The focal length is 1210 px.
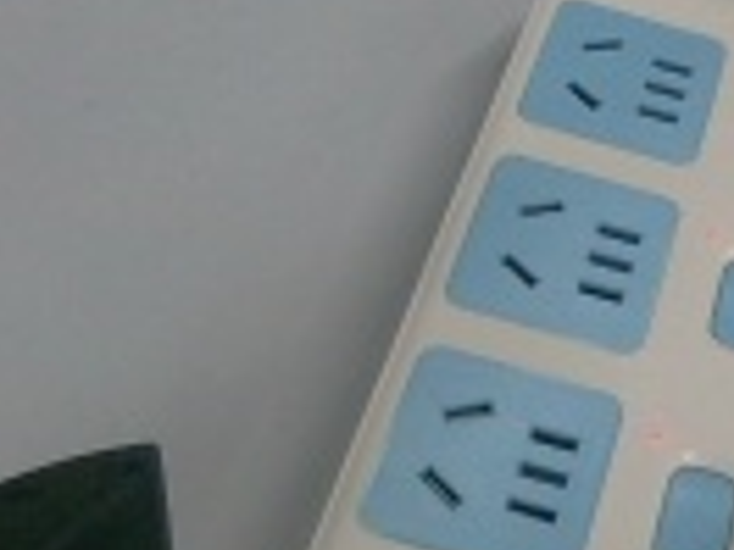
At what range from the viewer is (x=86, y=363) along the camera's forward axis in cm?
23.5

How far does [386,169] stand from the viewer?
0.843 feet

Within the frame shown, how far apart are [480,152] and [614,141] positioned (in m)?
0.024

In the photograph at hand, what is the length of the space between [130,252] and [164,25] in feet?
0.193

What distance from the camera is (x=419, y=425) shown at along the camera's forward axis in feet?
0.626

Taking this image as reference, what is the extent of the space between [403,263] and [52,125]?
7.7 cm

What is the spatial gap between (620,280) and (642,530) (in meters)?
0.045

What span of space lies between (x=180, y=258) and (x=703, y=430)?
109 millimetres

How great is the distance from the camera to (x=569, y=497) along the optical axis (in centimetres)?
18.4

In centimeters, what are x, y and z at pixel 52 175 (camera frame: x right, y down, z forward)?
(-5.9, -1.9, 25.9)

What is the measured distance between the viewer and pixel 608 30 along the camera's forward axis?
0.236 m

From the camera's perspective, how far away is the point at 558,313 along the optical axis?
201mm

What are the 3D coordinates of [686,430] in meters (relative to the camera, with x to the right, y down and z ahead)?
(0.052, 0.025, 0.190)

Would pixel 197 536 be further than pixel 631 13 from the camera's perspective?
No

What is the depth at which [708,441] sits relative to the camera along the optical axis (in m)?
0.188

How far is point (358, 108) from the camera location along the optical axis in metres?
0.266

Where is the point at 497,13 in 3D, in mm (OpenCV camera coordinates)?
(31, -59, 281)

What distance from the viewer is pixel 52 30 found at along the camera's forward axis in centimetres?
28.0
